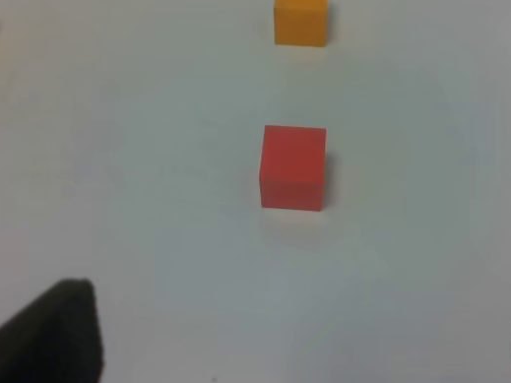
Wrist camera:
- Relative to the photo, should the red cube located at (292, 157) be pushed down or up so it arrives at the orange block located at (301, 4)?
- Up.
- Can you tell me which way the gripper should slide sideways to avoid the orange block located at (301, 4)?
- Left.
